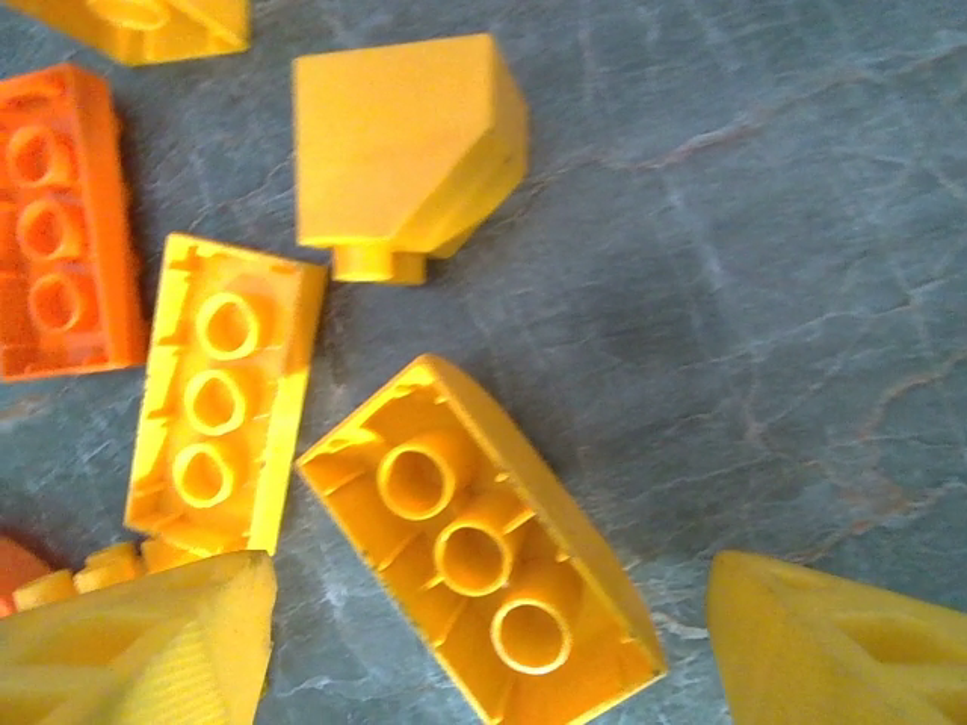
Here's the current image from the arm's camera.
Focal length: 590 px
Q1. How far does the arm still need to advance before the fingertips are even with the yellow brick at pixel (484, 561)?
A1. 0.8 centimetres

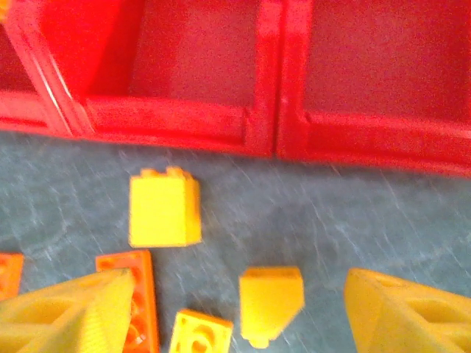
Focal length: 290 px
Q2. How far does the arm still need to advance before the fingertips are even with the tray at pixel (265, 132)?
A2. 6.9 centimetres

